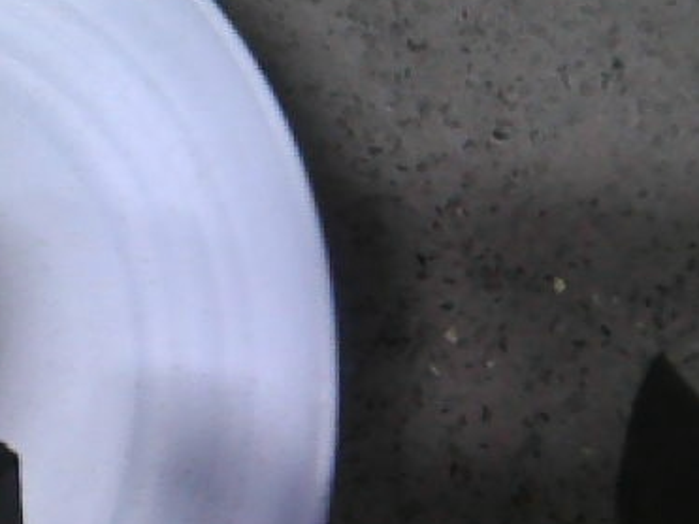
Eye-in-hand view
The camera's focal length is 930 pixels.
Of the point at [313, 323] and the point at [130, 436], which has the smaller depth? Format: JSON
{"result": "point at [313, 323]"}
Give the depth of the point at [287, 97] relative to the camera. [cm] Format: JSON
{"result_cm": 18.7}
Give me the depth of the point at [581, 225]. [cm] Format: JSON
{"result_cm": 17.9}
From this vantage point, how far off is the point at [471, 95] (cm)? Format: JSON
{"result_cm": 18.6}
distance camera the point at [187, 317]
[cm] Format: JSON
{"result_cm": 16.9}
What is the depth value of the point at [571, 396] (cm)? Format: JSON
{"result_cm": 17.2}
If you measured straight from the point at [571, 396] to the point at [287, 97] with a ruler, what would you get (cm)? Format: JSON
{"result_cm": 8.0}
